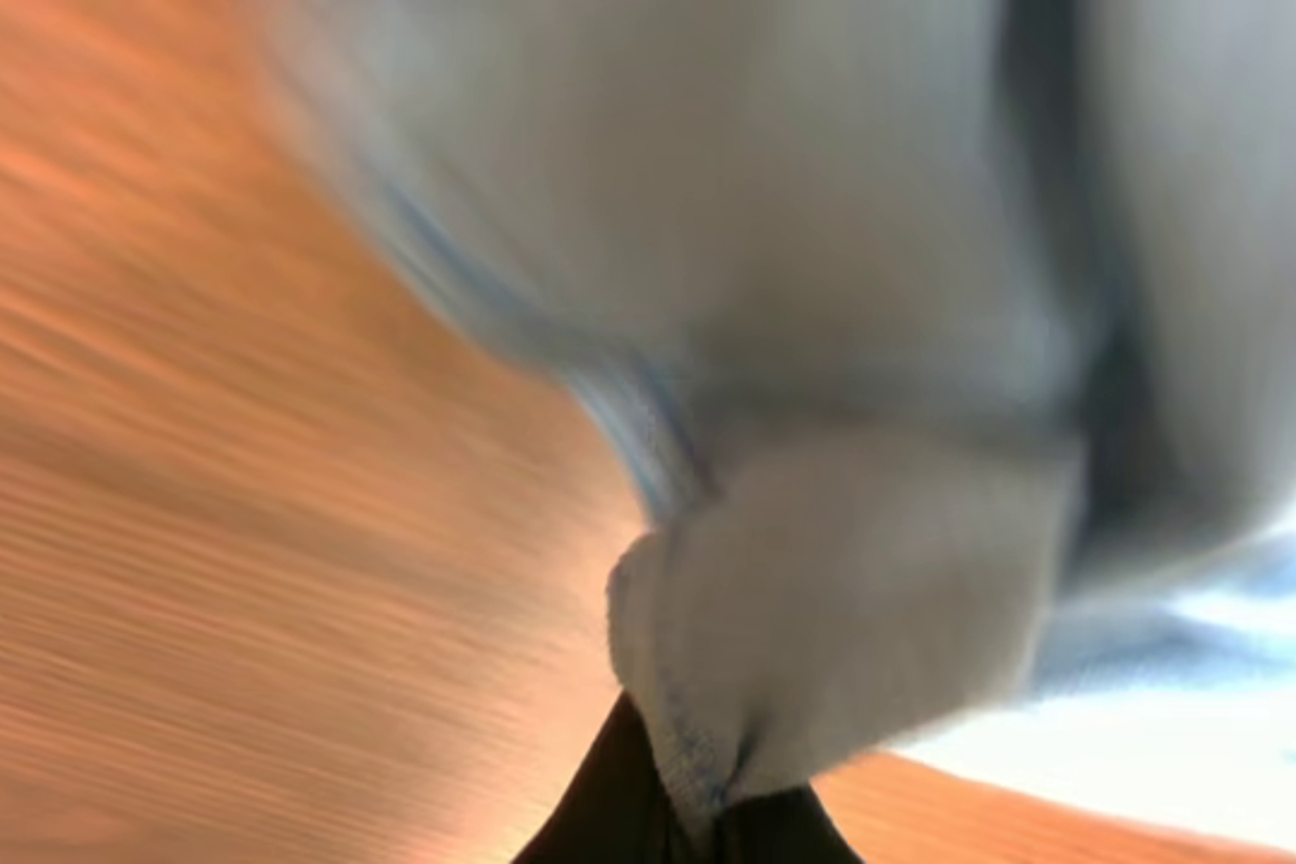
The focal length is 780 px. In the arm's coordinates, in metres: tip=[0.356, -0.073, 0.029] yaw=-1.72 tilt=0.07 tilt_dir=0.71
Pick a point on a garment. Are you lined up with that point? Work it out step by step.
Garment: pixel (973, 274)
Spot straight below the gripper: (701, 549)
Gap right in the image ≈ 0.040 m
Gap up in the image ≈ 0.044 m
Image right, in the arm's axes = (cos(yaw), sin(yaw)) = (cos(-1.72), sin(-1.72)) = (-0.149, -0.989)
Image up, in the arm's axes = (-sin(yaw), cos(yaw)) = (0.989, -0.149)
Move = gap right × image right + gap up × image up = 0.040 × (-0.149, -0.989) + 0.044 × (0.989, -0.149) = (0.038, -0.046) m
Target = tip + move = (0.356, -0.073) + (0.038, -0.046) = (0.394, -0.119) m
Distance to move = √(0.038² + (-0.046)²) = 0.060 m
Lined up (within 0.02 m)? 0.060 ≥ 0.02, so no
